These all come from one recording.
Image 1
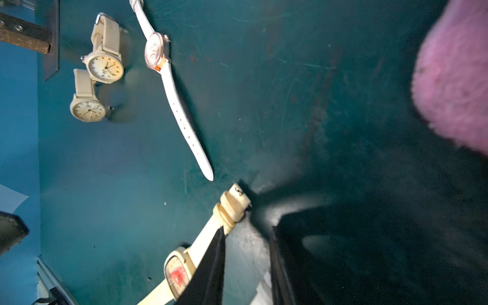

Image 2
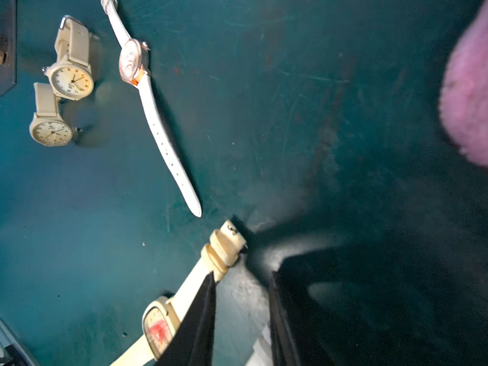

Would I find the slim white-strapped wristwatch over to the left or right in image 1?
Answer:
Left.
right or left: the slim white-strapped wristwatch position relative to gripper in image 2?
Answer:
Left.
